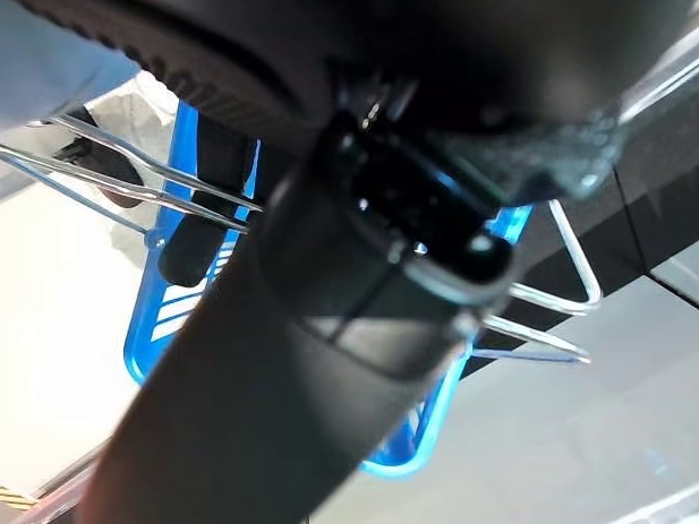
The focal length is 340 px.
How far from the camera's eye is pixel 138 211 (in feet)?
1.917

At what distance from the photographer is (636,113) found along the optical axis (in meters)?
0.474

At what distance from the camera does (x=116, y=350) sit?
0.704 metres

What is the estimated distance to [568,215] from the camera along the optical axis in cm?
53.8

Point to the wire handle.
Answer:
(151,195)

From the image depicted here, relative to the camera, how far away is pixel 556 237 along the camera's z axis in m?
0.555

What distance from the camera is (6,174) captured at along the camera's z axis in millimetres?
530

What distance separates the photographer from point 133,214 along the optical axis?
58.6cm
